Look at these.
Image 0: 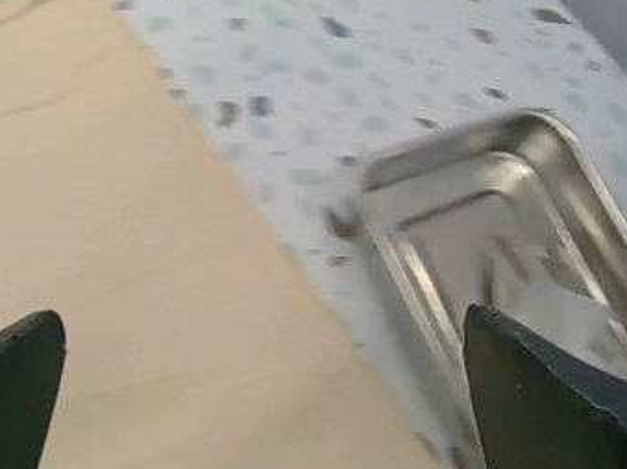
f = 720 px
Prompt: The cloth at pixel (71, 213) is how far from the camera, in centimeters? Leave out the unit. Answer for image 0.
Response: 39.2

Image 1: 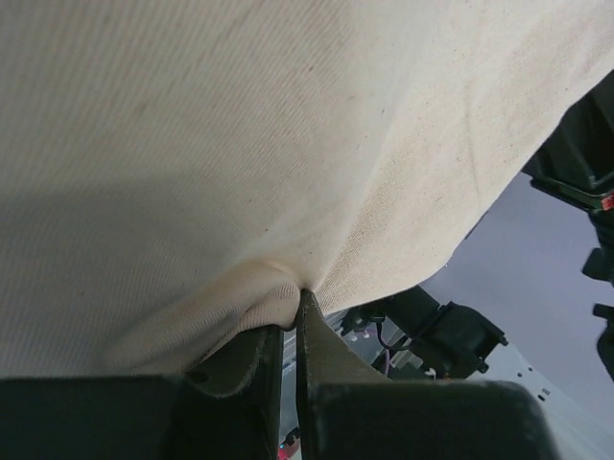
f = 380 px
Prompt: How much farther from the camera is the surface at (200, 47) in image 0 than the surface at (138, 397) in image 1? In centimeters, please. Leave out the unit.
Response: 42.8

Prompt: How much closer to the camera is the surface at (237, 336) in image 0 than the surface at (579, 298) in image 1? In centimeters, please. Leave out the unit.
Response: 24.8

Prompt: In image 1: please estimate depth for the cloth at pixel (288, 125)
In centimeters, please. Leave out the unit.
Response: 10.8

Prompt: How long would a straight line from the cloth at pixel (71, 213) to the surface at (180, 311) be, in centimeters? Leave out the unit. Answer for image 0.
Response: 8.1

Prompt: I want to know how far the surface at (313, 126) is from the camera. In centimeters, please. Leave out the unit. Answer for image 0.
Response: 46.2

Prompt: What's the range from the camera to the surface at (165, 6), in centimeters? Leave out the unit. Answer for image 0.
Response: 46.4

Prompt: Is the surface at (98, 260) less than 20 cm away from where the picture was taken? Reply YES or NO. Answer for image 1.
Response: YES

